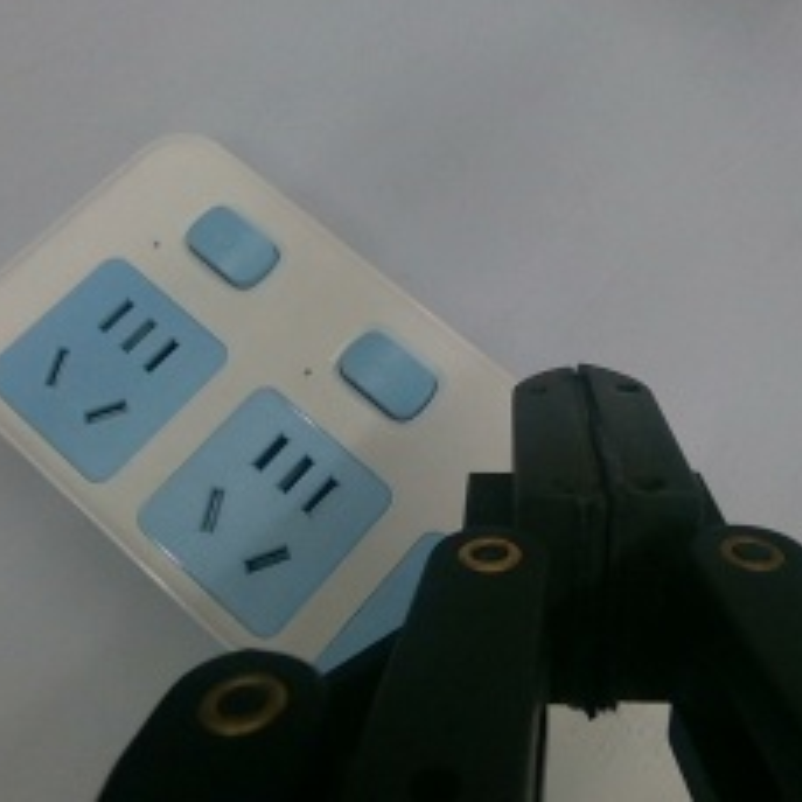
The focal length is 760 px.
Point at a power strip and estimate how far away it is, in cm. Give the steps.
Location: (243, 401)
Edge pixels: (113, 538), (363, 259)
Apparent size = sqrt((363 - 113)**2 + (538 - 259)**2) = 375 px
True size ~ 7.0 cm
Distance from the camera = focal length * true size / apparent size = 760 * 7.0 / 375 = 14.2 cm
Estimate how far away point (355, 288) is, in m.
0.153
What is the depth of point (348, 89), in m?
0.201
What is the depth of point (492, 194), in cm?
19.3
